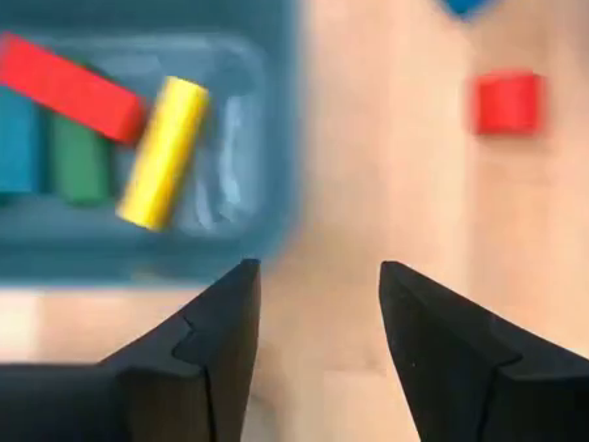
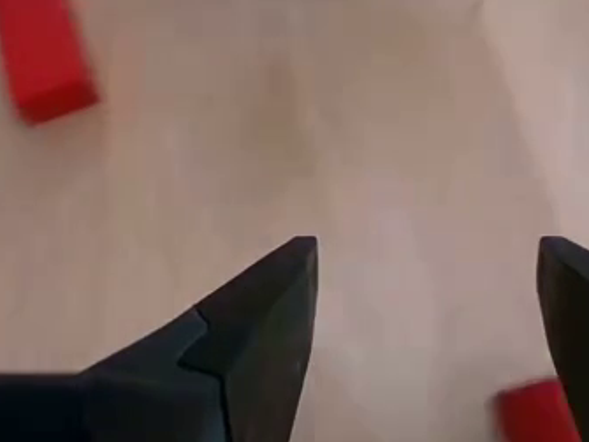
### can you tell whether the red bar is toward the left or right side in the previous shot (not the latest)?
left

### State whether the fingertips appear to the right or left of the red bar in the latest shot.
left

